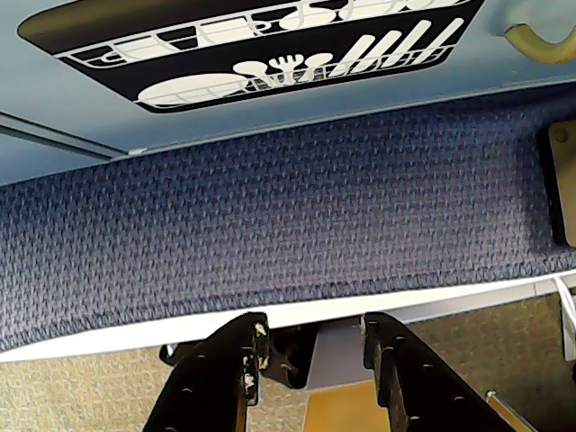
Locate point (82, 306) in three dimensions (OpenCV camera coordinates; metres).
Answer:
(-0.142, 0.058, 0.362)

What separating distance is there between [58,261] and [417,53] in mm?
250

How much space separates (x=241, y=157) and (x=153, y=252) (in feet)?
0.260

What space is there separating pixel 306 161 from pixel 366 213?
48 mm

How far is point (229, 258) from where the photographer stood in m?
0.357

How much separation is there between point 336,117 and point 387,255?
88 millimetres

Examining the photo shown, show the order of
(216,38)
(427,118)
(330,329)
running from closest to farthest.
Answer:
(216,38)
(427,118)
(330,329)

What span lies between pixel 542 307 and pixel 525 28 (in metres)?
0.449

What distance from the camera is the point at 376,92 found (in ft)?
1.013

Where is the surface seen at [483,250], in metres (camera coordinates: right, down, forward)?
(0.106, 0.023, 0.353)

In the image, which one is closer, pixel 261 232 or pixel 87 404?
pixel 261 232

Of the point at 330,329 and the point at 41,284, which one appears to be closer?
the point at 41,284

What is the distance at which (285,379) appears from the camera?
528 millimetres

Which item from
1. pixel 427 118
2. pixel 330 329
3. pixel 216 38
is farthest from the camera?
pixel 330 329

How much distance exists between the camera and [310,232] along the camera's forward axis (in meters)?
0.355

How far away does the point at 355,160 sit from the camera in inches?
13.86

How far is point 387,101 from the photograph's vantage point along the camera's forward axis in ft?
1.084

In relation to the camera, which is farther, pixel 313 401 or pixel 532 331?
pixel 532 331

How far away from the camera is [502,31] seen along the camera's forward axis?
244 mm

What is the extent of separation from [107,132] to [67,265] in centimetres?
10.7

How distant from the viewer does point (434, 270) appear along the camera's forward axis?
0.354 m

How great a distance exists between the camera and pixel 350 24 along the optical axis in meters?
0.211

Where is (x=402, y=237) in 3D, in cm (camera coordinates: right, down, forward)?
(5.6, 1.4, 35.3)
